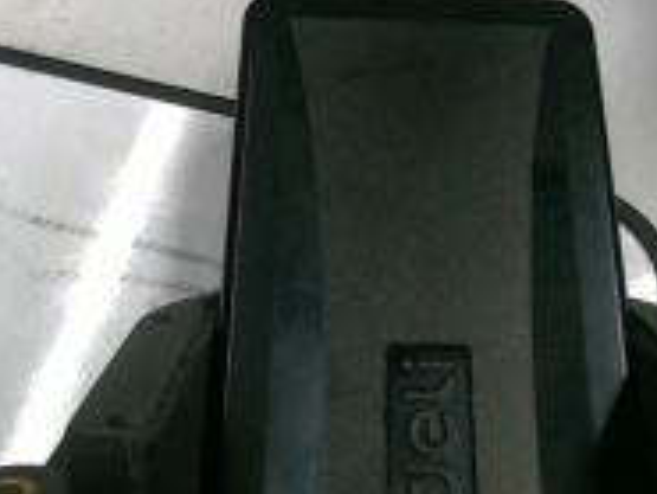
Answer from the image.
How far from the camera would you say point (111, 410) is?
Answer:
2.6 inches
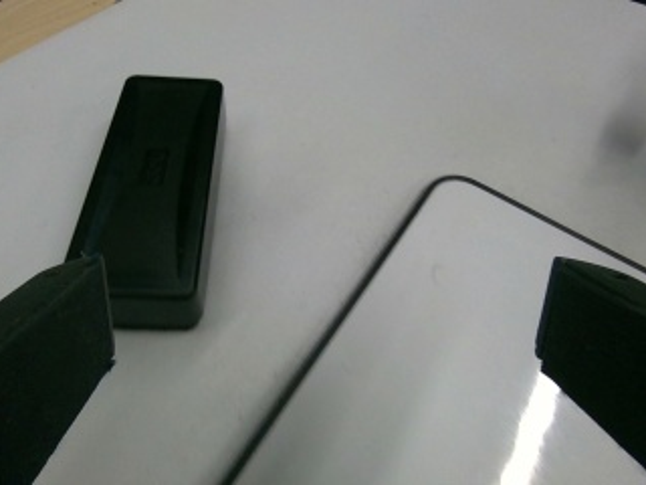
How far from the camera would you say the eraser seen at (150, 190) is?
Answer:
6.7 inches
